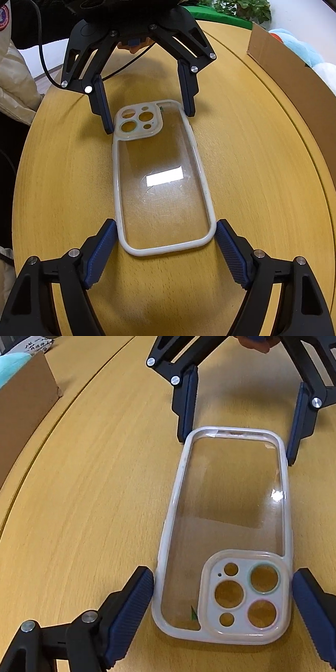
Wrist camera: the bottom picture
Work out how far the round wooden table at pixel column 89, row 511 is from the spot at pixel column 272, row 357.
28.2 cm.

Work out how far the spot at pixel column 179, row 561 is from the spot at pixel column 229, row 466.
7.3 cm.

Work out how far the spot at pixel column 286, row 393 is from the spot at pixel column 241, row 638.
21.8 cm.

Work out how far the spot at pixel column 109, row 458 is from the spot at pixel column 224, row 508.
10.2 cm.

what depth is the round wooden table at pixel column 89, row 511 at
16.0 cm.

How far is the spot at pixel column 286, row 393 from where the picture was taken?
19.1 cm.

